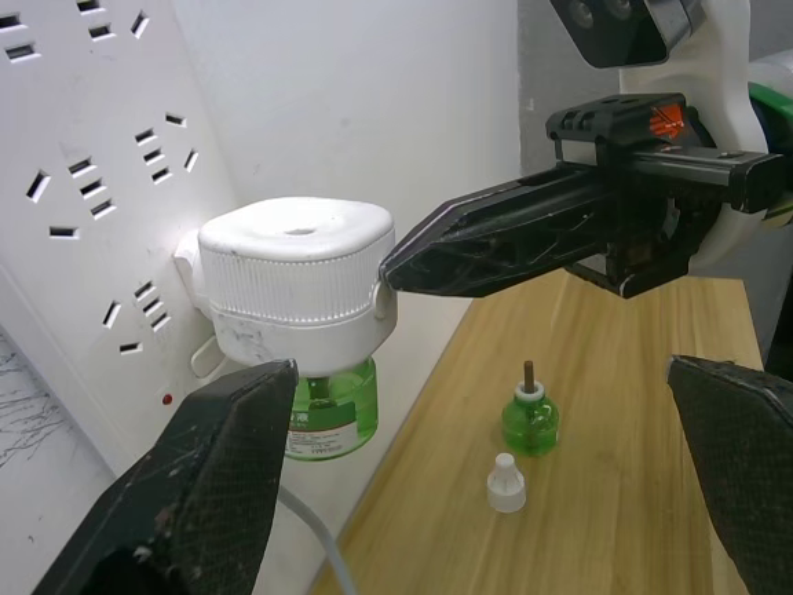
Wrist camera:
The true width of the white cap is 0.026m.
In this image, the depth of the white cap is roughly 0.361m.
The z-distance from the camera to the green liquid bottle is 0.173m.
